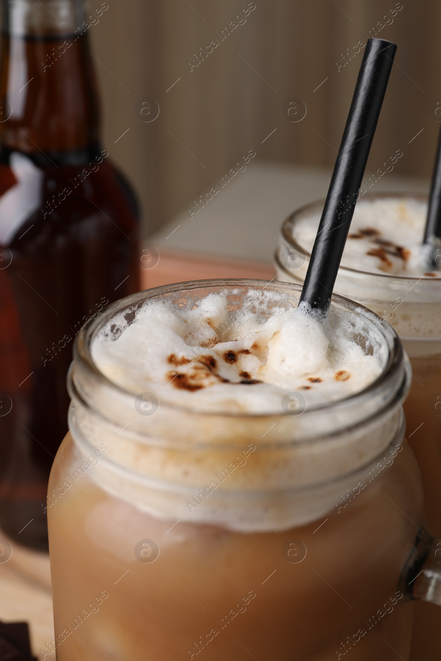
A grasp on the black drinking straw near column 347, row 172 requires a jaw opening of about 6 mm.
